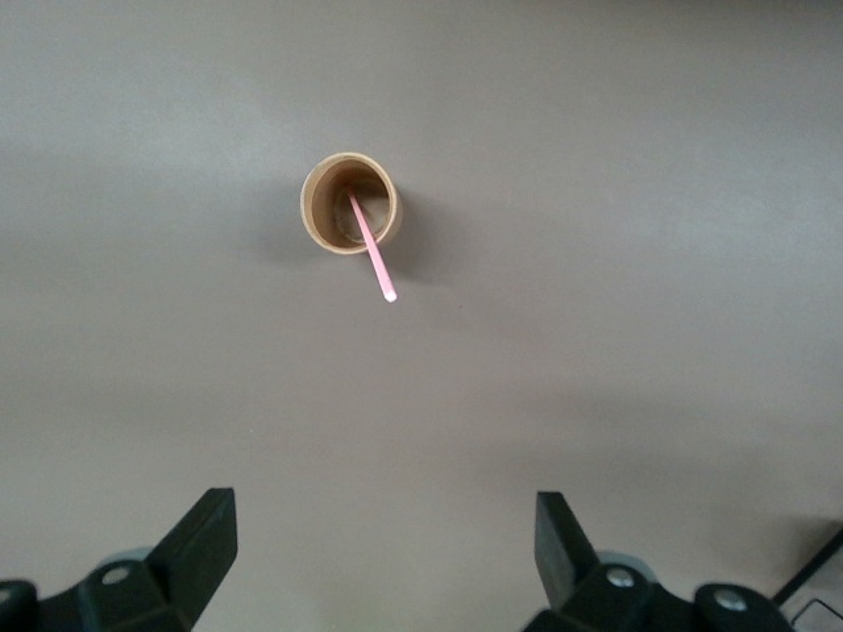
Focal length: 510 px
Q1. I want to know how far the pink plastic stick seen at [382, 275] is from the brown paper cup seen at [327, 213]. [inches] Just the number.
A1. 6

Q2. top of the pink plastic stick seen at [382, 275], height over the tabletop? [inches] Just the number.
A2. 8

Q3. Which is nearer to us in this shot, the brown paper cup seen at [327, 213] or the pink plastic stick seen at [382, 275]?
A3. pink plastic stick

